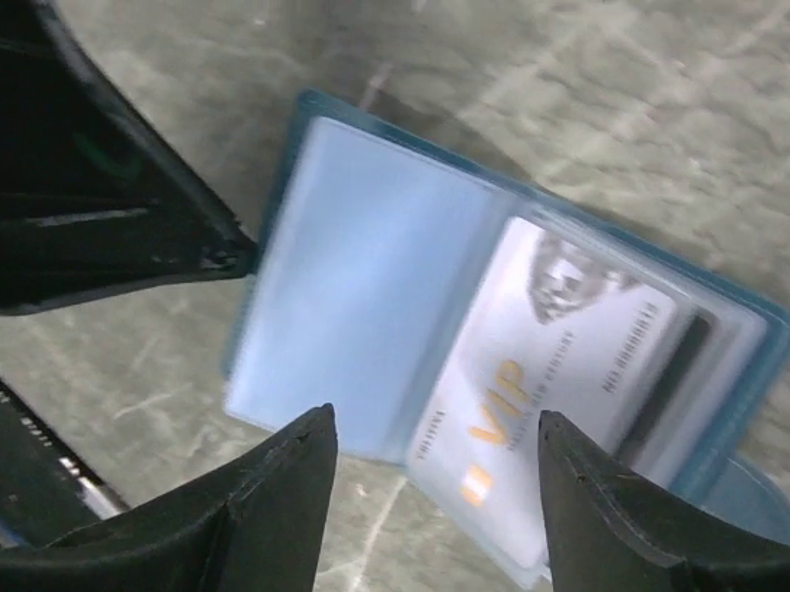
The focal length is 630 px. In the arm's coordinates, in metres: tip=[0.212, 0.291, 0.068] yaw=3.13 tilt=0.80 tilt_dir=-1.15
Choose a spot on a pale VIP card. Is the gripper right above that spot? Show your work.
Pale VIP card: pixel (566, 324)
Spot straight below the gripper: (488, 388)
Gap right in the image ≈ 0.023 m
Gap up in the image ≈ 0.020 m
Image right, in the arm's axes = (cos(yaw), sin(yaw)) = (cos(3.13), sin(3.13)) = (-1.000, 0.012)
Image up, in the arm's axes = (-sin(yaw), cos(yaw)) = (-0.012, -1.000)
Move = gap right × image right + gap up × image up = 0.023 × (-1.000, 0.012) + 0.020 × (-0.012, -1.000) = (-0.023, -0.020) m
New position = tip + move = (0.212, 0.291) + (-0.023, -0.020) = (0.189, 0.271) m
Length of the move = √((-0.023)² + (-0.020)²) = 0.030 m
Lined up (within 0.02 m)? 0.030 ≥ 0.02, so no
